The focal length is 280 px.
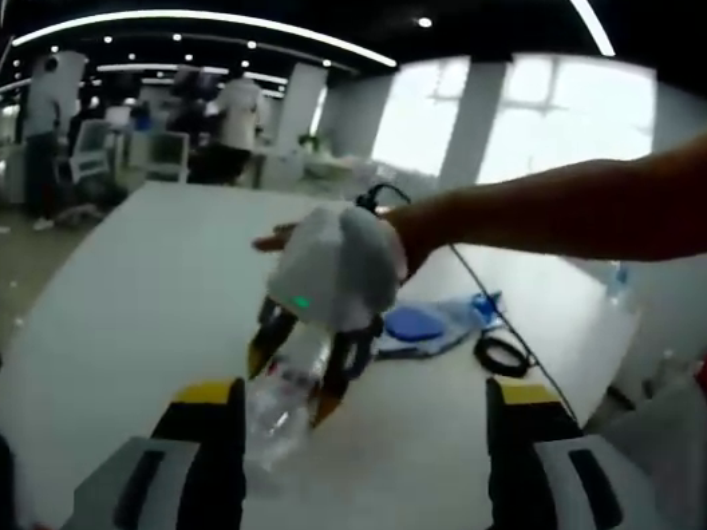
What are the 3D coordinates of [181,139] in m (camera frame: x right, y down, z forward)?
(-1.455, -1.040, 1.899)

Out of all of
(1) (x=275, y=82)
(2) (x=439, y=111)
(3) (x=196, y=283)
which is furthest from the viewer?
(1) (x=275, y=82)

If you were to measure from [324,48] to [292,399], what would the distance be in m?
5.76

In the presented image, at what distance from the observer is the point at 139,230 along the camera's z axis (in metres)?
0.50

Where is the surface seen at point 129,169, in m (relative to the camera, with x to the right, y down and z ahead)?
(-2.424, -1.011, 2.215)

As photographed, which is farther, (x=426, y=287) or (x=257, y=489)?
(x=426, y=287)

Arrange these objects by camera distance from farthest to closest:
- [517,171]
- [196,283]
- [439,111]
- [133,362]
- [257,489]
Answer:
[439,111] → [517,171] → [196,283] → [133,362] → [257,489]

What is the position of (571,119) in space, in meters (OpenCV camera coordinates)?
(1.984, -1.334, 1.774)

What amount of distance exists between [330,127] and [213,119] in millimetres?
4270

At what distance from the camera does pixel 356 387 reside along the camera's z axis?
0.31 m

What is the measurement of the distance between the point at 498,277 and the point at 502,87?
284.5cm

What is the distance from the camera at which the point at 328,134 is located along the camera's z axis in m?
6.17

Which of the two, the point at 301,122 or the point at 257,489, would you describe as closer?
the point at 257,489

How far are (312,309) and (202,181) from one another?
8.874ft

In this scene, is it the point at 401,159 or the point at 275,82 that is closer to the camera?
the point at 401,159

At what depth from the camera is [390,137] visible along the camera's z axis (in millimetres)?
4335

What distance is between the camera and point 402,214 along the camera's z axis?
0.24 metres

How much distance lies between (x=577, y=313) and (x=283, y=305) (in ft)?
3.14

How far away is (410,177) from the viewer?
2653mm

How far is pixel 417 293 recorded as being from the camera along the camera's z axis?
57.4 centimetres

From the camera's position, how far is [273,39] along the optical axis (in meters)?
3.75

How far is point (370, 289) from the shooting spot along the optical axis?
15.5cm

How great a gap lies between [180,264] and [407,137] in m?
4.17
